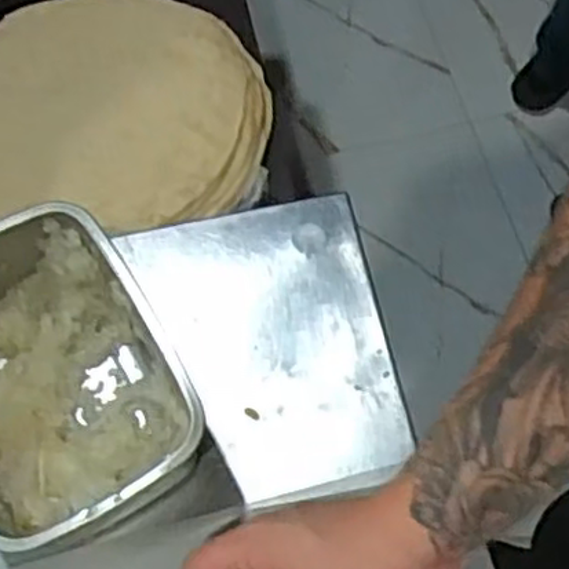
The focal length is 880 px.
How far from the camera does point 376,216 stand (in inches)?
57.93

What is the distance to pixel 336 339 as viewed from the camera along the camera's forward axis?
0.57 m

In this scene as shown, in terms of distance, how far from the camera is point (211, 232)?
1.971 ft

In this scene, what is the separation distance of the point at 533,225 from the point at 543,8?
1.575 ft

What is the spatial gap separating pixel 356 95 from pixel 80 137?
3.280 ft

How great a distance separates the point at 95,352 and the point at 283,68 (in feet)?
3.90

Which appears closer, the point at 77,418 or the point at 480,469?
the point at 480,469

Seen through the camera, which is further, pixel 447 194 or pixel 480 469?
pixel 447 194

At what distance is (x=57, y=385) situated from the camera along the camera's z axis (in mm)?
542

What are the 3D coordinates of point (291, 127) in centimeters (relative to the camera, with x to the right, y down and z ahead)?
(1.3, -28.1, 158.9)

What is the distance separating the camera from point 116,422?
0.54m

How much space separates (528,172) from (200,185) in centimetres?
99.9

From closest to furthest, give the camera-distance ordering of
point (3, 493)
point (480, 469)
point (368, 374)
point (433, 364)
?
point (480, 469), point (3, 493), point (368, 374), point (433, 364)

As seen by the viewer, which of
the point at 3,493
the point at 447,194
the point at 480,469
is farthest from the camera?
the point at 447,194

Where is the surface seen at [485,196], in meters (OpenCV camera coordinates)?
(0.347, -0.152, 1.513)

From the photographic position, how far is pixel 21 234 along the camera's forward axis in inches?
20.75

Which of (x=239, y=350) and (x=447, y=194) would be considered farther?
(x=447, y=194)

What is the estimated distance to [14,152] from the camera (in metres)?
0.69

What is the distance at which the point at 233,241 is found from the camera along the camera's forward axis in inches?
23.49

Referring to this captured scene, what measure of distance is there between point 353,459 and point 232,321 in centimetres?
11.9

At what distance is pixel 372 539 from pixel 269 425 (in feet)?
0.54

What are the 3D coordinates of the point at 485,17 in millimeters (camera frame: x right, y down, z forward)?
(383, -509, 1676)

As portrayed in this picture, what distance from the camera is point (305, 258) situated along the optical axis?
0.59 m
